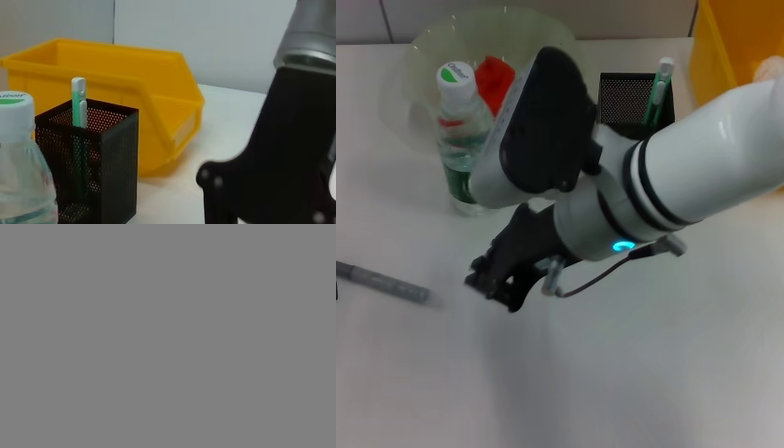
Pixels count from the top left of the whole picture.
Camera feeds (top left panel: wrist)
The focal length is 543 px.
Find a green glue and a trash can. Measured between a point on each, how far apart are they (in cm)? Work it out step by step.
Green glue: at (78, 113), depth ≈ 52.5 cm
Trash can: at (124, 82), depth ≈ 58.1 cm
Offset in the image plane ≈ 5.6 cm
Depth offset = 58.1 - 52.5 = 5.6 cm
Distance = √(offset in the image plane² + depth offset²) = √(5.6² + 5.6²) = 7.9 cm
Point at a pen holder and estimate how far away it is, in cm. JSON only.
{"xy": [93, 177], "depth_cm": 47.2}
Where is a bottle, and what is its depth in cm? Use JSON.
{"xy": [10, 213], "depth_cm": 31.7}
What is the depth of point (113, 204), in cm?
49.5
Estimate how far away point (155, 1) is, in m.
1.008
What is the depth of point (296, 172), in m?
0.295
